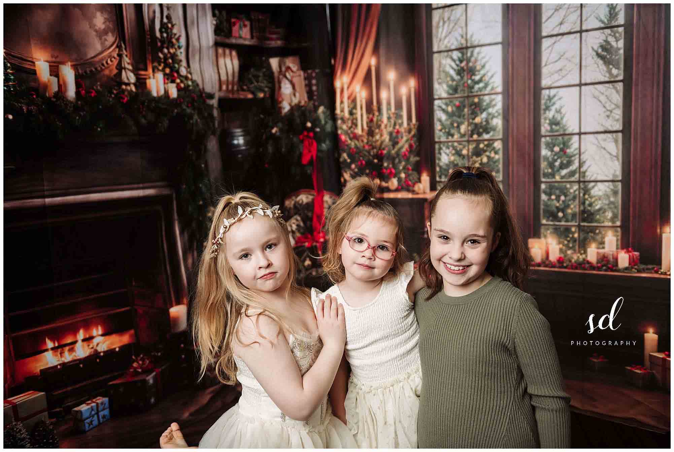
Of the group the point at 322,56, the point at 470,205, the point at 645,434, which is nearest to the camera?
the point at 470,205

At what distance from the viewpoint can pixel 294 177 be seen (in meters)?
2.96

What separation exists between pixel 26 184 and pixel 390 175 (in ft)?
6.13

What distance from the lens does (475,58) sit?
109 inches

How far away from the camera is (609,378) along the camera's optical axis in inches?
105

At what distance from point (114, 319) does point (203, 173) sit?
0.84 meters

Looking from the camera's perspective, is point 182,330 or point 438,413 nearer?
point 438,413

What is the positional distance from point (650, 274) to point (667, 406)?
666 mm

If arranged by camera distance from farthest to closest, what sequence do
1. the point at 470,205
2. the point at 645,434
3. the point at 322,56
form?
1. the point at 322,56
2. the point at 645,434
3. the point at 470,205

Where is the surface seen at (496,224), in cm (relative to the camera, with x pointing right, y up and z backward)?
(45, 0, -140)

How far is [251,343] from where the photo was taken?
1.46m

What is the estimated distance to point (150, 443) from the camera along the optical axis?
7.91 feet

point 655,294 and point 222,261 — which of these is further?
point 655,294

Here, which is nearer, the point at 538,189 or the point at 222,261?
the point at 222,261

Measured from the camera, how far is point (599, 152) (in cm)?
261

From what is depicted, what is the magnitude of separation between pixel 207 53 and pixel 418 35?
3.91 feet

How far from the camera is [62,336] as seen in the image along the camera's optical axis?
231 centimetres

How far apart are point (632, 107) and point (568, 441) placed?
6.19 ft

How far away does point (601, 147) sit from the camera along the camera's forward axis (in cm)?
260

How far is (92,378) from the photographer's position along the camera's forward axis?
239 cm

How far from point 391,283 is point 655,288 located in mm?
1749

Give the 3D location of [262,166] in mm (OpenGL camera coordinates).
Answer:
(-428, 343, -2857)

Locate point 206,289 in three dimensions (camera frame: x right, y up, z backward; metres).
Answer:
(-0.42, -0.20, -1.61)
